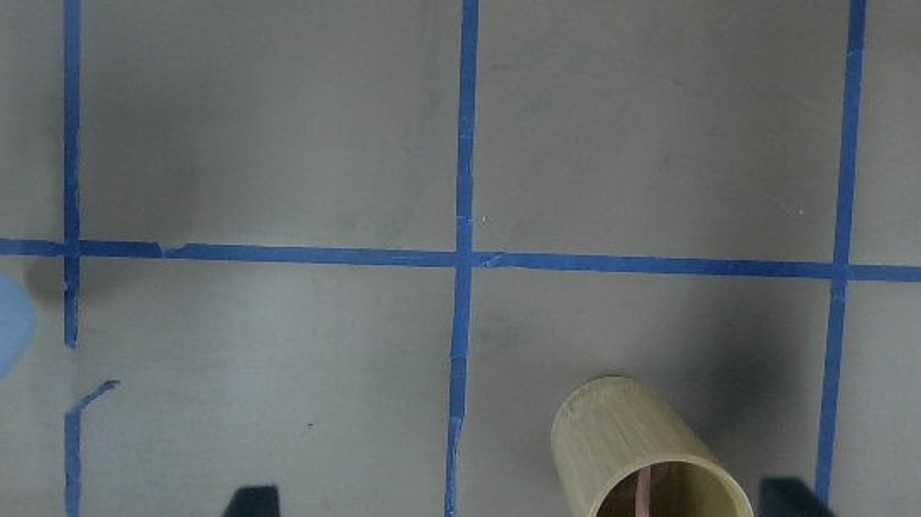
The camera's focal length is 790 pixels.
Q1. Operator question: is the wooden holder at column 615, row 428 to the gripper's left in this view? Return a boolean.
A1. False

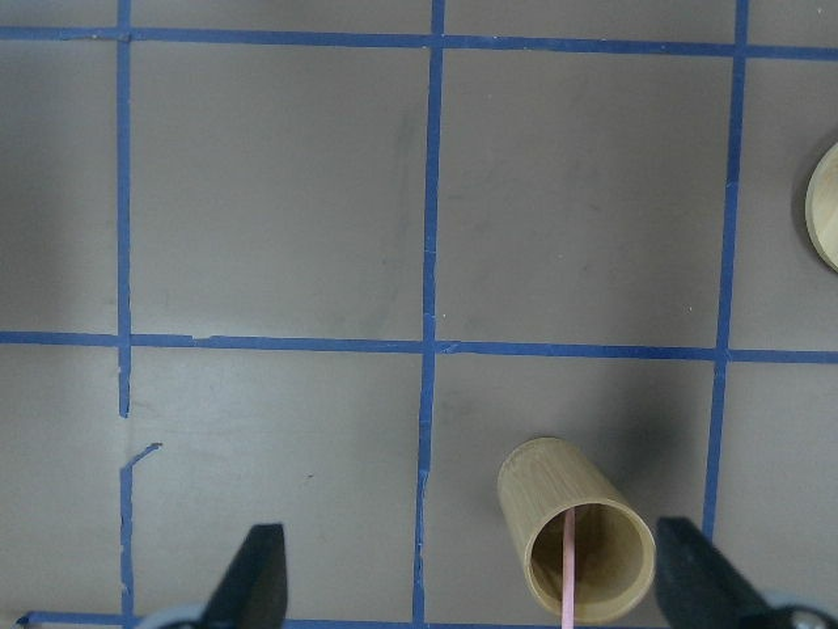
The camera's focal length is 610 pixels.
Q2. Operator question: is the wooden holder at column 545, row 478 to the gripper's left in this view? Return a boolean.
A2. False

